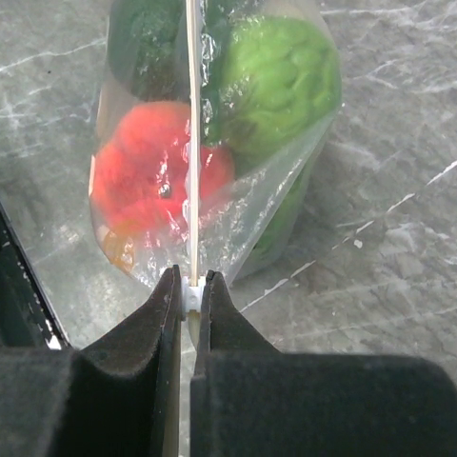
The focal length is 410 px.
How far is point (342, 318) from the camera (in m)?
0.327
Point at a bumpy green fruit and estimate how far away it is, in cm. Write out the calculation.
Pixel: (279, 81)
Opposite edges: (220, 88), (340, 96)
Apparent size = √((340 - 220)² + (96 - 88)²) = 120 px
Physical size ≈ 5.6 cm
Distance = focal length · physical size / apparent size = 410 · 5.6 / 120 = 19.1 cm
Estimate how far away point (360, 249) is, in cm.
33.7
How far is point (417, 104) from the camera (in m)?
0.358
